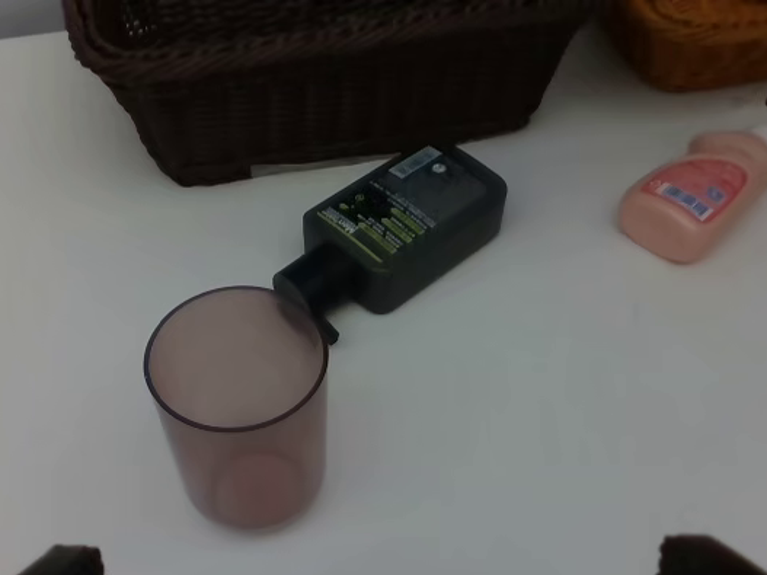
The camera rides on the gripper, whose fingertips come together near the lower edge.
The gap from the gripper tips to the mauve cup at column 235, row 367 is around 26.2 cm.
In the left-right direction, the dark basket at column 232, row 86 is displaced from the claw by 6.5 cm to the left.
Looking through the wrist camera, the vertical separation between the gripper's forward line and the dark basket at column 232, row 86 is 2.3 cm up.
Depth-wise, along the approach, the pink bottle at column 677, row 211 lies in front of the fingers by 36.5 cm.
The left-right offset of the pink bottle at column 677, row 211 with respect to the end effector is 17.2 cm to the right.
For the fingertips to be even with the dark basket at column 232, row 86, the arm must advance 38.3 cm.
